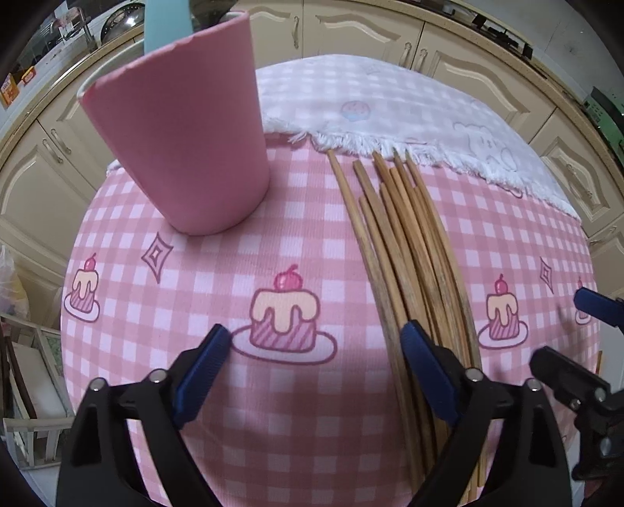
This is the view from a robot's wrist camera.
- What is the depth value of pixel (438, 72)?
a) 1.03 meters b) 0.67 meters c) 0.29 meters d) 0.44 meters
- d
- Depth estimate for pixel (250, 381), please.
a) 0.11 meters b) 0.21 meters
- a
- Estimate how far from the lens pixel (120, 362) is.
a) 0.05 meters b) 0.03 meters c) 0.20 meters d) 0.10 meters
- d
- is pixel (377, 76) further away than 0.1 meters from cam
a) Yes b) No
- a
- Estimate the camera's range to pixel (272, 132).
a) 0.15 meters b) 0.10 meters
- a
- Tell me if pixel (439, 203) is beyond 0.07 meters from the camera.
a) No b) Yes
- b
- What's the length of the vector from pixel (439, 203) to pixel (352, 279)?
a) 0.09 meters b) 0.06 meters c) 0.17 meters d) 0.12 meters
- a
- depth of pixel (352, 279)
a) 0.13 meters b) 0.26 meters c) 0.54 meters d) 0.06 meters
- a
